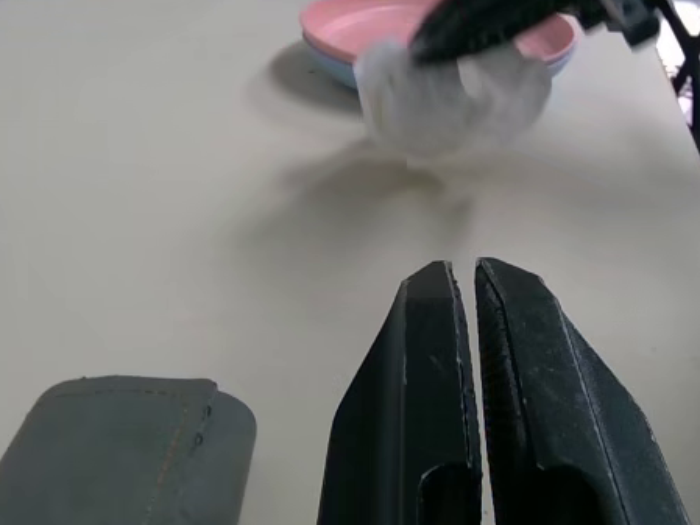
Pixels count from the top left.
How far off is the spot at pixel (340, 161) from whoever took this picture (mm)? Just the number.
322

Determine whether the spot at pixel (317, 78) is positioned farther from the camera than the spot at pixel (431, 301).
Yes.

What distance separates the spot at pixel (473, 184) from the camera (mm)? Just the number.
297

